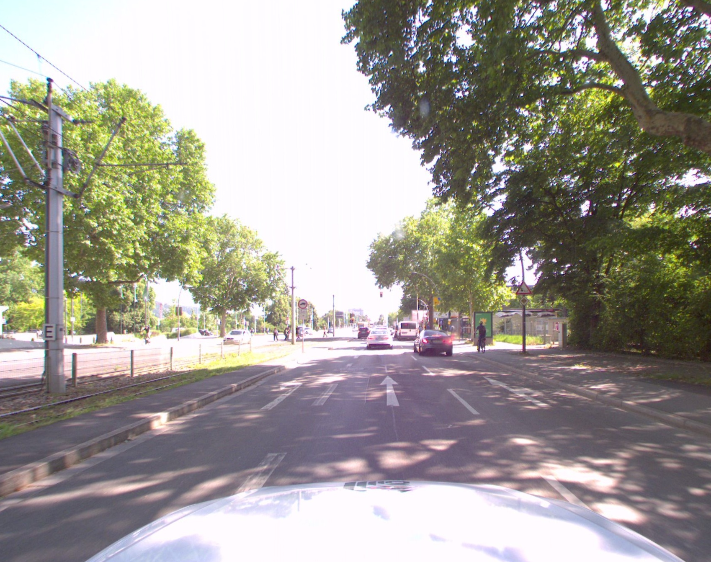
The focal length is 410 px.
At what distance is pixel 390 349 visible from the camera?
26712 mm

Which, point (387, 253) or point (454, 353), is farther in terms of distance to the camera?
point (387, 253)

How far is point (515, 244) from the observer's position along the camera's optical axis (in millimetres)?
20533

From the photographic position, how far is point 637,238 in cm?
1241

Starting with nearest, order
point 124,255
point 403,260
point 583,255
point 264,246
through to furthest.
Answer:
1. point 583,255
2. point 124,255
3. point 403,260
4. point 264,246

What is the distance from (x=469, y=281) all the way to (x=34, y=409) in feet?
90.6

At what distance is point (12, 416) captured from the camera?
7570 millimetres

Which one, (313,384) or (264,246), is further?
(264,246)

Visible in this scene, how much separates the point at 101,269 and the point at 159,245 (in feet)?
25.3

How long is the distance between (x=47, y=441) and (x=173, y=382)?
6.57 metres

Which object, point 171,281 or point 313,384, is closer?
point 313,384

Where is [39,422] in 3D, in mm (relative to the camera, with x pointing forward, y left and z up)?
(6933, 5378, -2406)

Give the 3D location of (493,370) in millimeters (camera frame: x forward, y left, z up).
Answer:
(13744, -4852, -3109)

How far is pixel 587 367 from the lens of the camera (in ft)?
41.1

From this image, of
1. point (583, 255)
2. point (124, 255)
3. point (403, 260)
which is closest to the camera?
point (583, 255)

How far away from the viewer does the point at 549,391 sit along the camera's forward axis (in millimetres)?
9293

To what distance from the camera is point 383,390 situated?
31.5 ft

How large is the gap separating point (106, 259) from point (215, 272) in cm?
2890

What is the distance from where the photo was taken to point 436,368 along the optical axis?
1459 centimetres

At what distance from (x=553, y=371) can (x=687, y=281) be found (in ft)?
20.4

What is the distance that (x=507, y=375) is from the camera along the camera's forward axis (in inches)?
496

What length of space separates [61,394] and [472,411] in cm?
970

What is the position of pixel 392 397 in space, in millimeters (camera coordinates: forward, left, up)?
(8502, -818, -2481)
